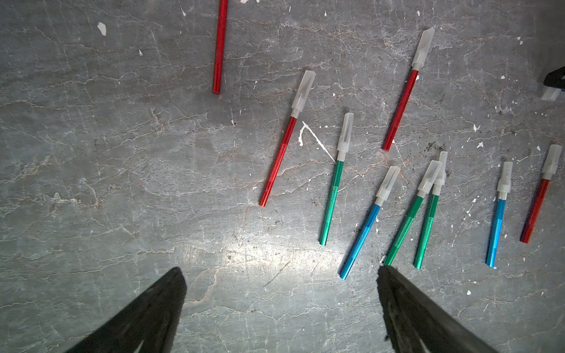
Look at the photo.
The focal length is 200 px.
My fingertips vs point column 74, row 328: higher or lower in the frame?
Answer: higher
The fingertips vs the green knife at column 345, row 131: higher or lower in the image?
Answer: lower
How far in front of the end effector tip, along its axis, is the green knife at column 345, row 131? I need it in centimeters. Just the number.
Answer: 15.0
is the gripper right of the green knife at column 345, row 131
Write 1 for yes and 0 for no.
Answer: 0
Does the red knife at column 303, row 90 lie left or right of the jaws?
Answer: right
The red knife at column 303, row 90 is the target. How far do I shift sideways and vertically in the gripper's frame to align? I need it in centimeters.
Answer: right by 2.2; up by 6.3
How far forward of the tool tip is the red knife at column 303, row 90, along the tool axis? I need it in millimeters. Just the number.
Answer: 157
